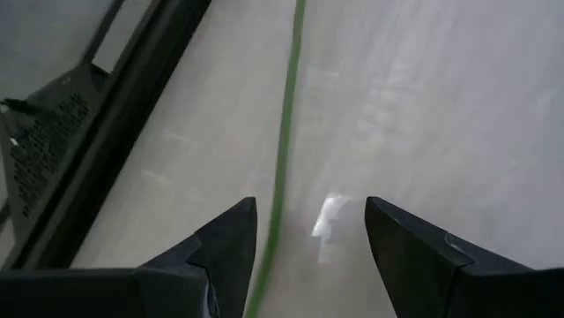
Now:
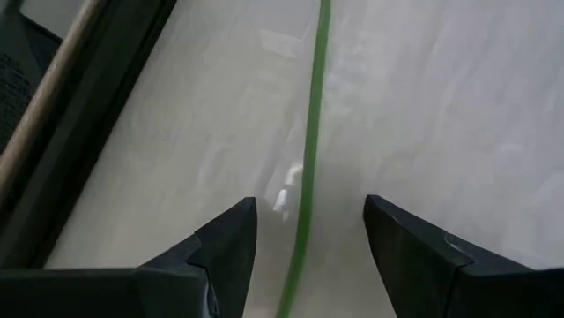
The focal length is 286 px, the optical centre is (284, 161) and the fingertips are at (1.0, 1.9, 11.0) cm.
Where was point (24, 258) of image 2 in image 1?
[50, 260]
